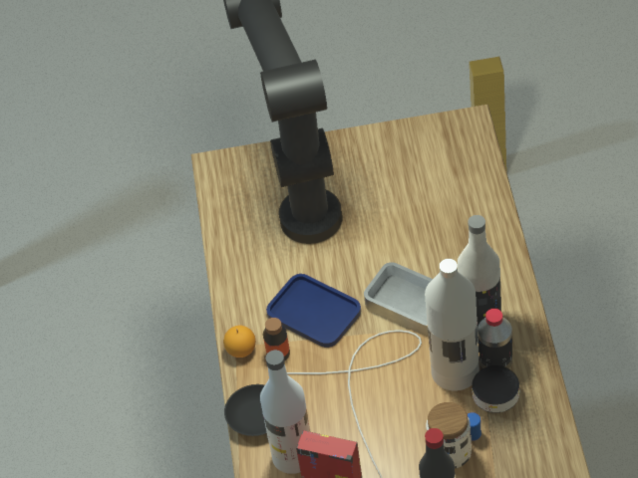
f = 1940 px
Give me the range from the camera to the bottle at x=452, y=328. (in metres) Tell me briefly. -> 3.37 m, roughly.
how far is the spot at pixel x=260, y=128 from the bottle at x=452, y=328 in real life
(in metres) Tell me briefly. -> Around 1.95 m, point to point.
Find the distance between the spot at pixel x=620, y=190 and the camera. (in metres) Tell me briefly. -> Depth: 4.98 m.
